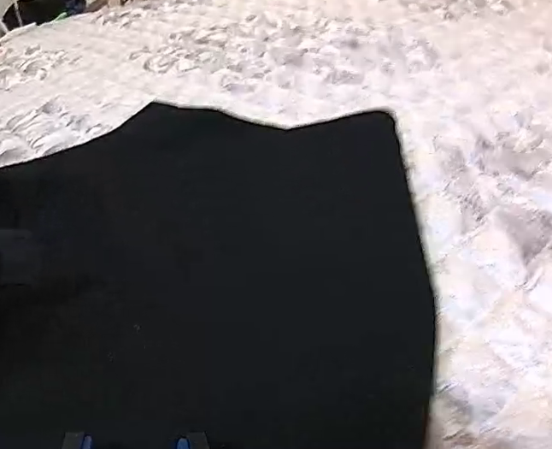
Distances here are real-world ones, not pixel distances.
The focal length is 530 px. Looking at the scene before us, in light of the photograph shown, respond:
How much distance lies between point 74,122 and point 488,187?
260 millimetres

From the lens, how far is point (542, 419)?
139 millimetres

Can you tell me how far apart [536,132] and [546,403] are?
0.18 meters

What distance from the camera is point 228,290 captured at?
0.17m

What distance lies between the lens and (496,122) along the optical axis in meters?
0.28

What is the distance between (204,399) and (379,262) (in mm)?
78

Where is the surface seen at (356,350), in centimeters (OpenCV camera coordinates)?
(2.5, 3.6, 15.4)

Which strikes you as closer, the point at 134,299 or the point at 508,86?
the point at 134,299

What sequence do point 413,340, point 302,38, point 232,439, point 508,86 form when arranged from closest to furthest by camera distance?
point 232,439 < point 413,340 < point 508,86 < point 302,38

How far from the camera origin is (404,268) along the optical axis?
18.0 cm

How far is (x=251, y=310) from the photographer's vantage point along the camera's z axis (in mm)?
168

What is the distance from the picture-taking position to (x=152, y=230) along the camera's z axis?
0.20 meters

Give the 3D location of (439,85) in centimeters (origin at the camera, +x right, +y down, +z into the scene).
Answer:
(10.9, -9.1, 32.3)

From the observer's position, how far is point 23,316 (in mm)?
172

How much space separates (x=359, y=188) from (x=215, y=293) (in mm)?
76

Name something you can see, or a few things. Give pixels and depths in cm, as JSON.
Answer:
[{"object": "black pants", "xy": [136, 291], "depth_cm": 17.8}]

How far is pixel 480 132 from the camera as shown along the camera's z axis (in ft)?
0.89

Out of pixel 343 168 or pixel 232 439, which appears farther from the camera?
pixel 343 168
